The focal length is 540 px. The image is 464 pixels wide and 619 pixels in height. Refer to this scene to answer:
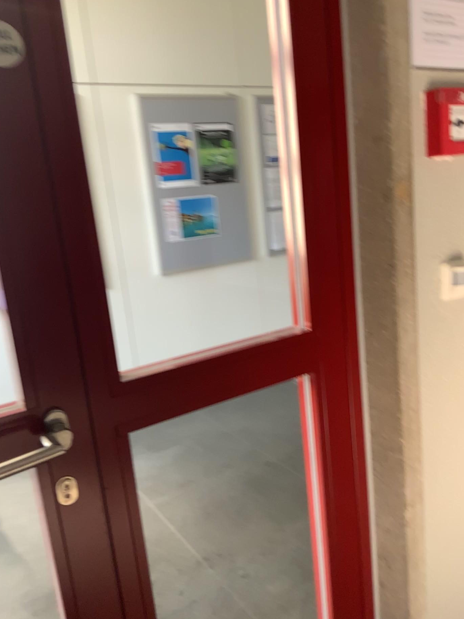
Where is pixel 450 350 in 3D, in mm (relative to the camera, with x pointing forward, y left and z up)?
(1254, -512, -96)

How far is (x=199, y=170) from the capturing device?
387 centimetres

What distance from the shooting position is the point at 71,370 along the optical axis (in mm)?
837

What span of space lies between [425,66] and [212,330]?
3.13 m

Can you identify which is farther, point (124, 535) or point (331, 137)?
point (331, 137)

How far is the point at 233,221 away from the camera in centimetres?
410

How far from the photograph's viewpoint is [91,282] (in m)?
0.84

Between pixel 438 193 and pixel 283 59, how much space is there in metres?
0.45

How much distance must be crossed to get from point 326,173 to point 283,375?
41 cm

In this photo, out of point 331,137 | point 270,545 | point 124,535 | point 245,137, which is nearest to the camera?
point 124,535

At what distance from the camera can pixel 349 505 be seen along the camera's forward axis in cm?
123

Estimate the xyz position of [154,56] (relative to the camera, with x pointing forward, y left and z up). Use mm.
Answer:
(3603, 521, 1698)

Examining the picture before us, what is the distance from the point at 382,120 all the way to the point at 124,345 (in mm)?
3014

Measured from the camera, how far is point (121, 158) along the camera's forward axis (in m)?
3.56

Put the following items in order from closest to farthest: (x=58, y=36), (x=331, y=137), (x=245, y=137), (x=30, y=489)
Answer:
(x=58, y=36) → (x=331, y=137) → (x=30, y=489) → (x=245, y=137)

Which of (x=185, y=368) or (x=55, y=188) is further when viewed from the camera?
(x=185, y=368)

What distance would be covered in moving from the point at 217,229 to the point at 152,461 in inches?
72.3

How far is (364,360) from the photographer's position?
1.16m

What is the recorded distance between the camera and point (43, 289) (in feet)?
2.61

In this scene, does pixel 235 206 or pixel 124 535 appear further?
pixel 235 206

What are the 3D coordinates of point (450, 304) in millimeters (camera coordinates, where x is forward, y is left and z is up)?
(1228, -502, 10)

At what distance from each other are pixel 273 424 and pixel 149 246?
4.84 feet

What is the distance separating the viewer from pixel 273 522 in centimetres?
228
